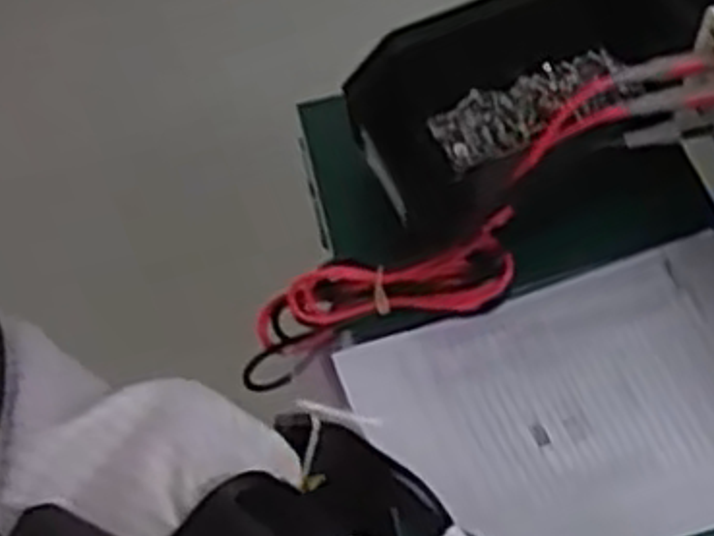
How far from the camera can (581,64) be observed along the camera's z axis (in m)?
0.684

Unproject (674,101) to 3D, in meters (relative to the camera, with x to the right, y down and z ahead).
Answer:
(0.141, -0.074, 0.530)

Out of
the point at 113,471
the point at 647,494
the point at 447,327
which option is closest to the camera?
the point at 113,471

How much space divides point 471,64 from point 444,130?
0.038m

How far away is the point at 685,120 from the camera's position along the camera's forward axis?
537mm

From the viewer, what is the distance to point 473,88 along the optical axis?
2.169 feet

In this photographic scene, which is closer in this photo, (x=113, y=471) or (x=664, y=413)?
(x=113, y=471)

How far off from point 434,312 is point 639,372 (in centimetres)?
10.2

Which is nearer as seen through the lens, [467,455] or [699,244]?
[467,455]

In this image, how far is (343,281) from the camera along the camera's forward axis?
1.907 feet

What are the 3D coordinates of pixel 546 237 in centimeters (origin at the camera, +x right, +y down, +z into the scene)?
(9.8, -1.6, 62.1)

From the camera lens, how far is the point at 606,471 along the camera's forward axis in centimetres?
54.5

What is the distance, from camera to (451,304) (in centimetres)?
58.6

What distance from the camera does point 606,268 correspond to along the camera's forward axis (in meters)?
0.613

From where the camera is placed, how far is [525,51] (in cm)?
66.0

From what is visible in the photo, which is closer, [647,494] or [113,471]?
[113,471]

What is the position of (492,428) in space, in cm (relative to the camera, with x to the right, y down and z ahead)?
(6.3, 7.4, 56.1)

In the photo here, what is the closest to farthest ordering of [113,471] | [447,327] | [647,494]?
[113,471] → [647,494] → [447,327]

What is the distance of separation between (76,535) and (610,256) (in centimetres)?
38.4

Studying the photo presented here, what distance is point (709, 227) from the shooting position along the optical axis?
62.1 centimetres

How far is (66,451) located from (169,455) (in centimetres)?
2.8

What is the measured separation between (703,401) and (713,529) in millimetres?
64

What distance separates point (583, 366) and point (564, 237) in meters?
0.080
